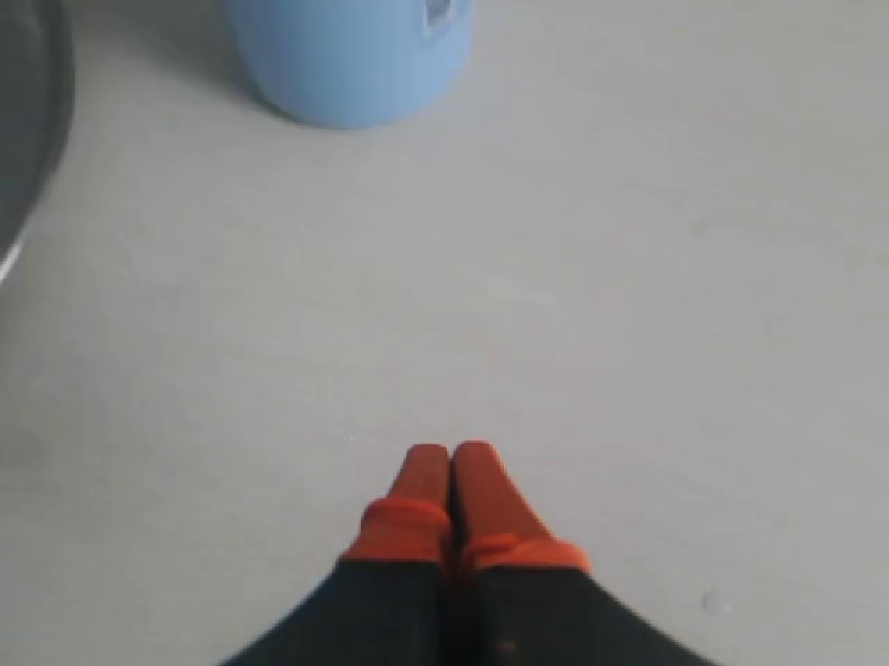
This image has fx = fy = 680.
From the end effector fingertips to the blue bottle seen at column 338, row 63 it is 14.2 cm.
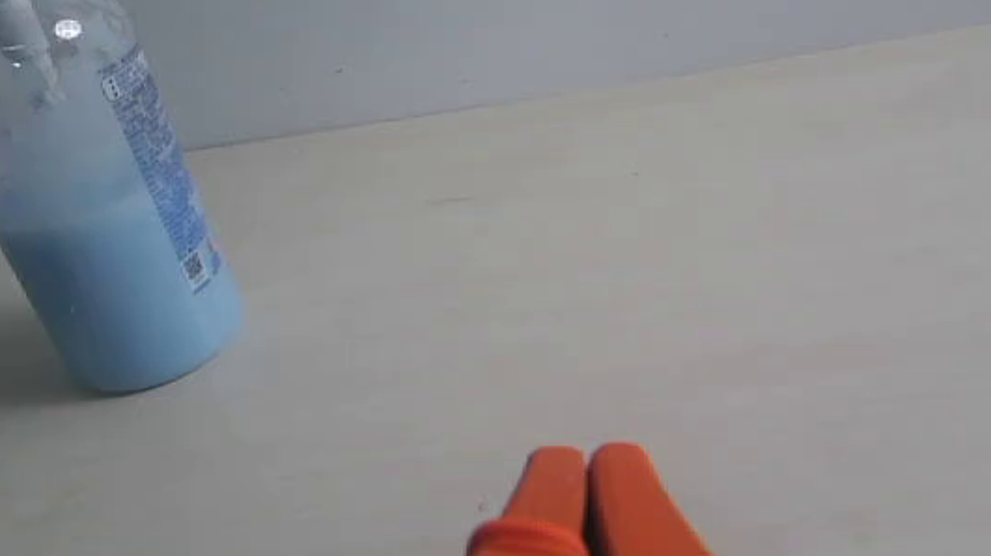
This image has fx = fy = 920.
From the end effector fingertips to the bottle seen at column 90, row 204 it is 35.9 cm.
